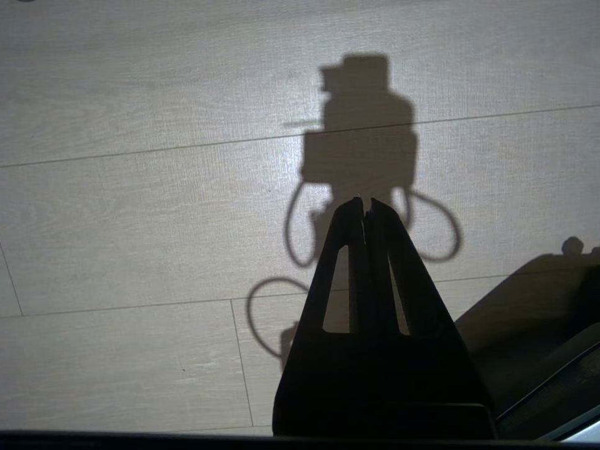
- depth to the spot at pixel column 42, row 309: 57 centimetres
- the spot at pixel column 75, row 29 observed depth: 47 centimetres
- farther item, the spot at pixel column 565, row 195 vs the spot at pixel column 244, row 420: The spot at pixel column 244, row 420
